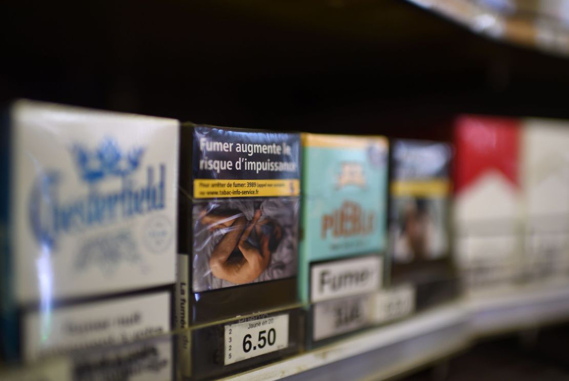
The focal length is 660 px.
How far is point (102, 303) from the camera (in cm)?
22.4
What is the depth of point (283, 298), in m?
0.27
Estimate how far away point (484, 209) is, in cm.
37.5
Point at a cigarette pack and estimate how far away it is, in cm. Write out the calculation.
Location: (341, 231)
Endpoints: (336, 334), (348, 137)
Size in the image = √((348 - 336)² + (334 - 137)²) = 197 px
True size ≈ 8.8 cm
Distance from the camera = focal length × true size / size in the image = 660 × 8.8 / 197 = 29.5 cm
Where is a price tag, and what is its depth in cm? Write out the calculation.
Location: (255, 338)
Endpoints: (225, 348), (288, 325)
Size in the image = √((288 - 225)² + (348 - 325)²) = 67 px
True size ≈ 2.6 cm
Distance from the camera = focal length × true size / size in the image = 660 × 2.6 / 67 = 25.6 cm
